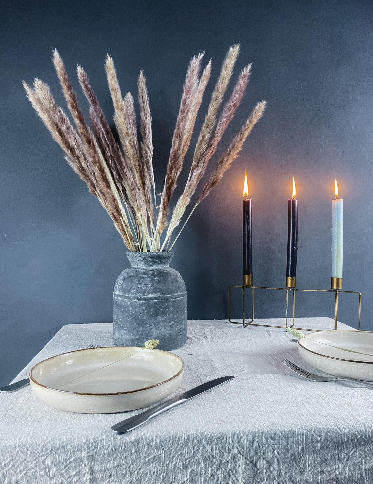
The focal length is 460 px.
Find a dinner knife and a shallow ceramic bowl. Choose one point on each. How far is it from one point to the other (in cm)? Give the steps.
Dinner knife: at (165, 406), depth ≈ 69.1 cm
Shallow ceramic bowl: at (106, 378), depth ≈ 79.6 cm
Difference in the image plane ≈ 10.7 cm
Depth difference = 79.6 - 69.1 = 10.5 cm
Total distance = √(difference in the image plane² + depth difference²) = √(10.7² + 10.5²) = 15.0 cm
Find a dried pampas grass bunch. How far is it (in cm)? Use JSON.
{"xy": [135, 155], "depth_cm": 102.0}
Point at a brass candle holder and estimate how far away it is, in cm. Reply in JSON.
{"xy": [292, 290], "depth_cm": 112.3}
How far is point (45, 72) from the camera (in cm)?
123.3
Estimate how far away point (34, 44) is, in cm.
122.7
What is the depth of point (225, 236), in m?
1.291
